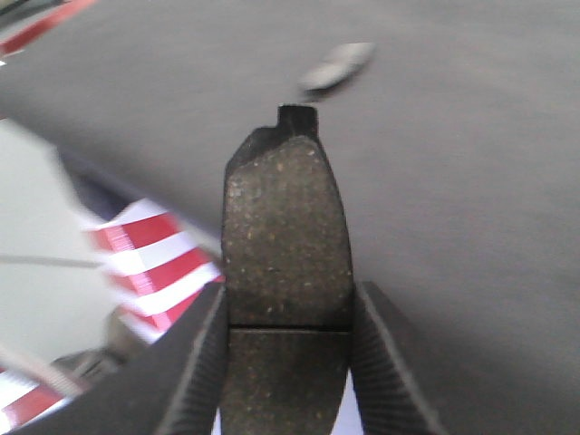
From where this photo was taken, how far away is the spot at pixel [125, 169]? A rough figure will do. Tell me briefly. -> Close to 0.51 meters.
From where this photo was taken, how far away is the spot at pixel [187, 54]? A rough figure will do. Tell me briefly. -> Close to 0.62 meters.
From where this photo was taken, how far away is the spot at pixel [327, 387]? A rough figure will do. Tell me briefly. -> Close to 0.12 meters.
From where this photo was taken, how far away is the spot at pixel [466, 394]? A rough figure will do. Tell me briefly. -> Close to 0.07 meters.
